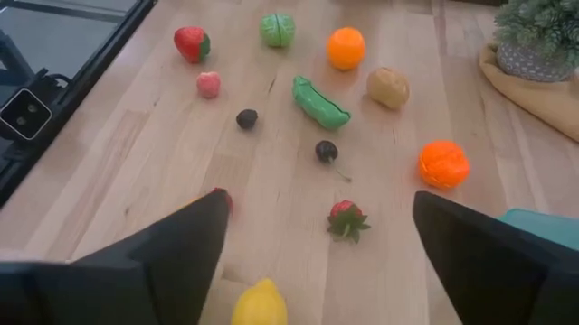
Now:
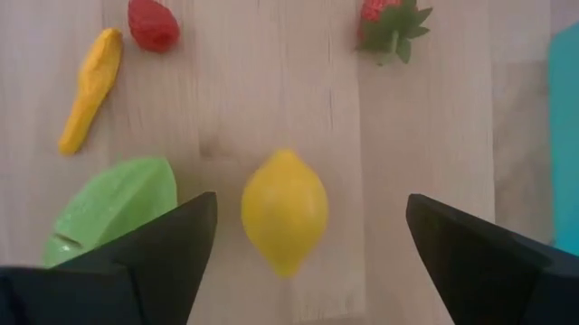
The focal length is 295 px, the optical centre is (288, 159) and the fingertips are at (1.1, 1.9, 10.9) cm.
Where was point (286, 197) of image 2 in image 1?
[258, 308]
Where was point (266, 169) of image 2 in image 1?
[252, 289]
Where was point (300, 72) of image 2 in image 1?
[293, 239]
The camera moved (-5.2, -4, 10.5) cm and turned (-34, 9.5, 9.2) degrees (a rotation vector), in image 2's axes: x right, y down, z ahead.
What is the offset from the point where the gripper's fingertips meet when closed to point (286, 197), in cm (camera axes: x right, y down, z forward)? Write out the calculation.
Match in image 1: (258, 308)
Lens distortion: small
Without the rotation = (258, 308) rotated by (34, -9.5, -9.2) degrees = (221, 130)
Shift in y = 130 - 197 = -67 px
Pixels from centre = 130 - 159 = -29 px
Depth = (focal length × move down - pixels from centre × move ahead) / shift = (295 × (-4) - (-29) × 10.5) / (-67) = (-1180 - (-304.5)) / (-67) = -875.5 / (-67) = 13.1 cm
Right of the camera = (x - centre x) × depth / focal length = (286 - 288) × 13.1 / 295 = -0.1 cm
Down from the camera = (y - centre y) × depth / focal length = (197 - 159) × 13.1 / 295 = 1.7 cm
Offset = (right, down, depth) - fingertips = (-0.1, 1.7, 13.1) - (1.1, 1.9, 10.9) = (-1.2, -0.2, 2.2) cm
If I closed now, would that point be between the fingertips? no
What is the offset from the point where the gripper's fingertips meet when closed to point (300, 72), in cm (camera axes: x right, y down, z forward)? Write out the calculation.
Match in image 1: (293, 239)
Lens distortion: small
Without the rotation = (293, 239) rotated by (34, -9.5, -9.2) degrees = (240, 61)
Shift in x = 240 - 300 = -60 px
Pixels from centre = 240 - 288 = -48 px
Depth = (focal length × move right - pixels from centre × move ahead) / shift = (295 × (-5.2) - (-48) × 10.5) / (-60) = (-1534 - (-504)) / (-60) = -1030 / (-60) = 17.2 cm
Right of the camera = (x - centre x) × depth / focal length = (300 - 288) × 17.2 / 295 = 0.7 cm
Down from the camera = (y - centre y) × depth / focal length = (72 - 159) × 17.2 / 295 = -5.1 cm
Offset = (right, down, depth) - fingertips = (0.7, -5.1, 17.2) - (1.1, 1.9, 10.9) = (-0.4, -7.0, 6.3) cm
If I closed now, would that point be between the fingertips? no
